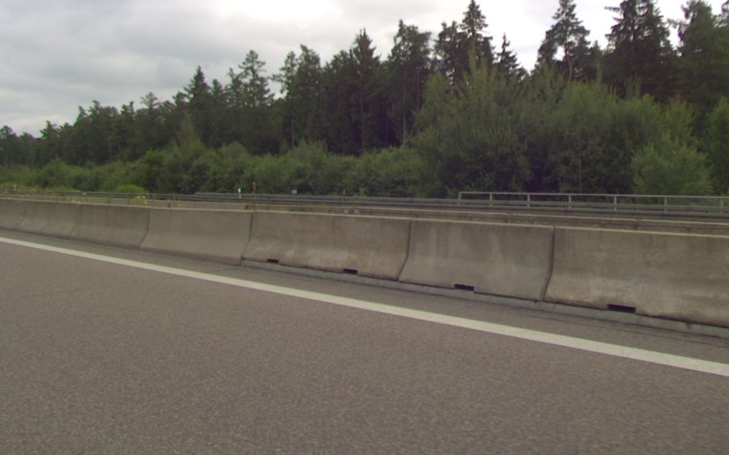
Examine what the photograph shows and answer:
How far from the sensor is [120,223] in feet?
47.3

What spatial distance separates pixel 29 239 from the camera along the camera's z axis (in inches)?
678

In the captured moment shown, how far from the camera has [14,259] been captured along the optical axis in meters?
13.0

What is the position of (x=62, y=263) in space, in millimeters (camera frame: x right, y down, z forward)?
(-5260, 570, 12293)

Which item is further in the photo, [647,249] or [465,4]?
[465,4]

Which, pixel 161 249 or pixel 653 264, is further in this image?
pixel 161 249

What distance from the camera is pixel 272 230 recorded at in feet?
34.9

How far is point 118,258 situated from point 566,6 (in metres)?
11.5

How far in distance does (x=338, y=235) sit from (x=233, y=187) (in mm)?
73294

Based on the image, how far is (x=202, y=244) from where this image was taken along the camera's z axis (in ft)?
39.4

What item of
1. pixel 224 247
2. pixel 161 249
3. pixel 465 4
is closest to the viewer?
pixel 465 4

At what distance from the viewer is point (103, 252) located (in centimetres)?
1380

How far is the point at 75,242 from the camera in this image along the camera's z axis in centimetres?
1573

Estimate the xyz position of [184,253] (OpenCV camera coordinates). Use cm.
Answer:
(-316, 42, 1219)

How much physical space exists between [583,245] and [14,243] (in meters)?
16.1

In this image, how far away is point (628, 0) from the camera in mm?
2440

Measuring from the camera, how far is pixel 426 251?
833 centimetres

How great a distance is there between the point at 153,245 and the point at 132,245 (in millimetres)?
669

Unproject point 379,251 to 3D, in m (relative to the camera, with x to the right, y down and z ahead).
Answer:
(0.21, 0.30, 8.88)

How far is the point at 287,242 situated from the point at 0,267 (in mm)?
5184

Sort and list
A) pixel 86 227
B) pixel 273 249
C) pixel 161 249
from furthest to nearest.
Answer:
pixel 86 227 > pixel 161 249 > pixel 273 249

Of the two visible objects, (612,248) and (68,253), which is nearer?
(612,248)

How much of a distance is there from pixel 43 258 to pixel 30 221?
598 cm
